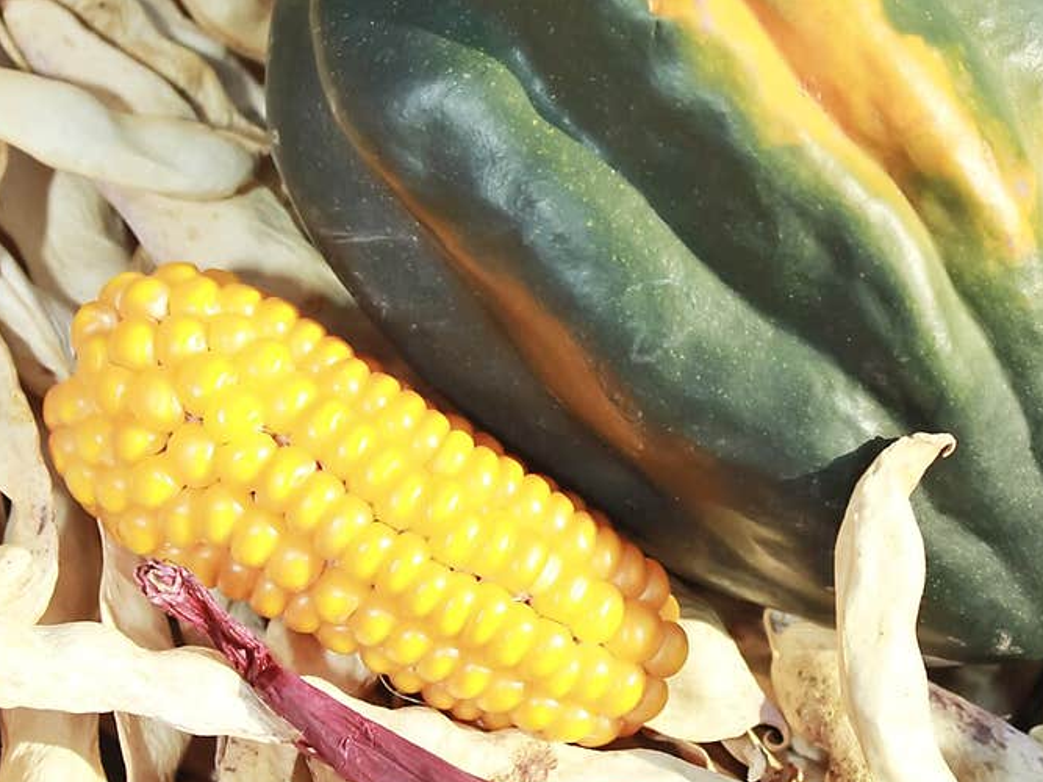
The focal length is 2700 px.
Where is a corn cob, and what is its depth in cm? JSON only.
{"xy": [354, 510], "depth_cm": 37.3}
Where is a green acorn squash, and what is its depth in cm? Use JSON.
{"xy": [727, 158], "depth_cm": 35.7}
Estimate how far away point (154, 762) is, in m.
0.39
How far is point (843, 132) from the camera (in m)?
0.36
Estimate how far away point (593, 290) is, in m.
0.36
